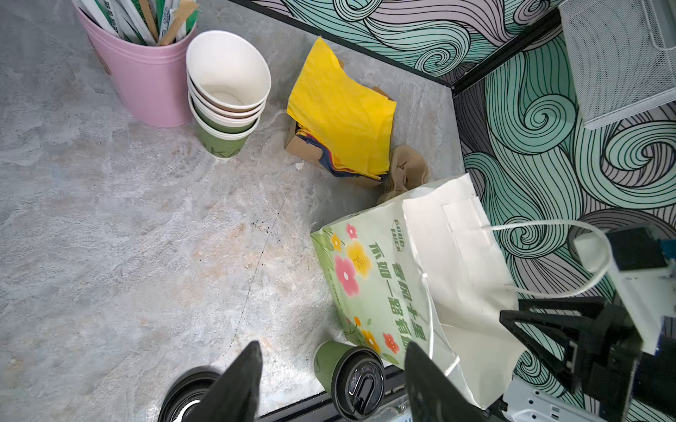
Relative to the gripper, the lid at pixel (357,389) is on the right.
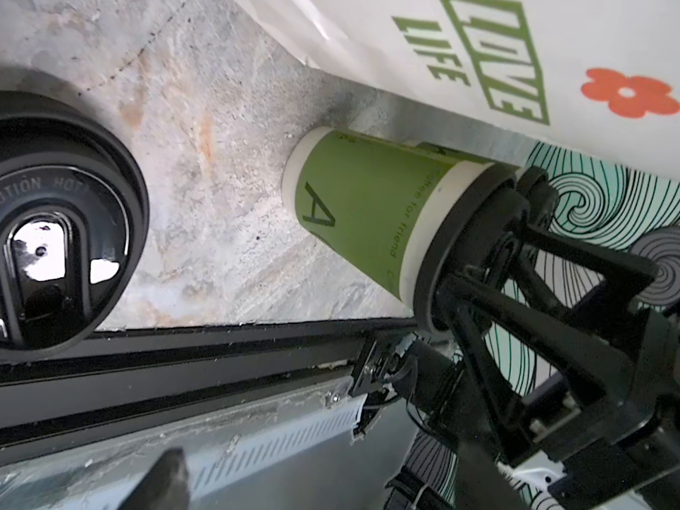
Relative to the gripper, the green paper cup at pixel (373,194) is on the right.
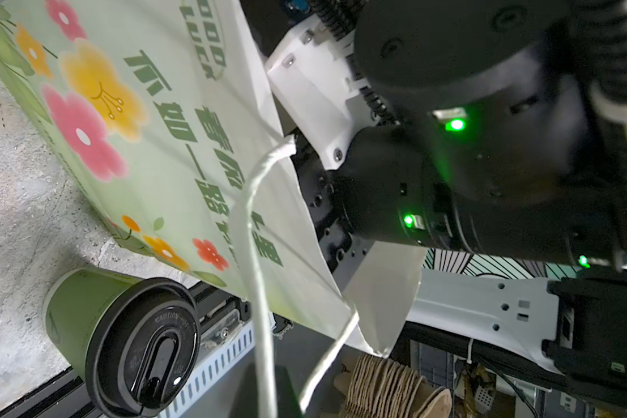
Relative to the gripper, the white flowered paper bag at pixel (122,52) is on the left.
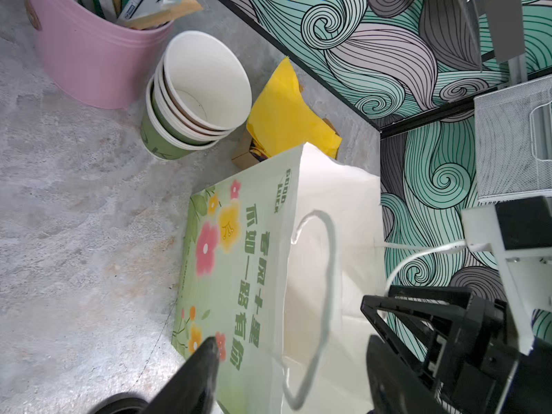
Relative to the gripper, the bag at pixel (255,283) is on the left.
